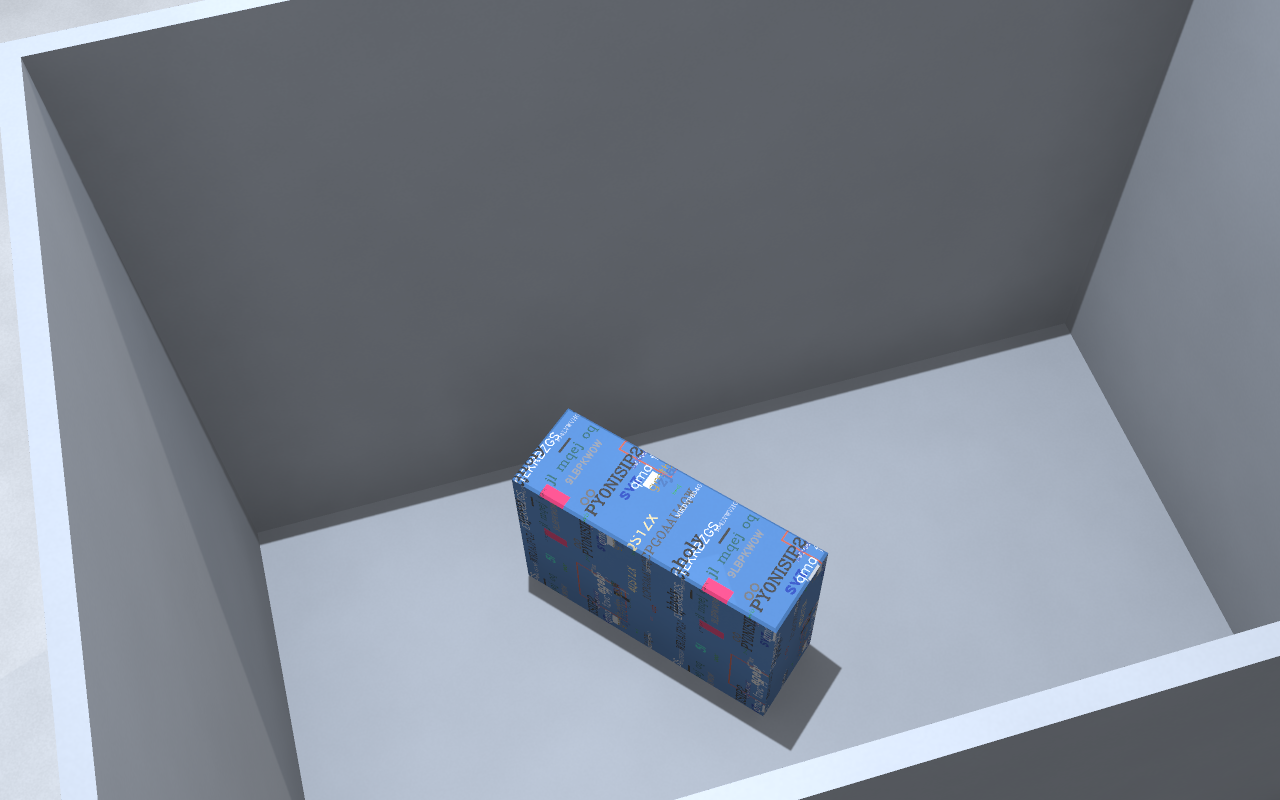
Q: I'd like the distance from the camera to the spot at (1109, 727). Answer in cm. Answer in a sentence.
A: The spot at (1109, 727) has a depth from the camera of 24.9 cm.
Q: Depth to the box at pixel (668, 560), please. Answer in cm. Answer in a sentence.
A: The distance from the camera to the box at pixel (668, 560) is 42.1 cm.
Q: Which is the more faraway one, the spot at (302, 749) or the spot at (779, 4)? Answer in a sentence.
A: For the spot at (302, 749) versus the spot at (779, 4), the deeper object is the spot at (302, 749).
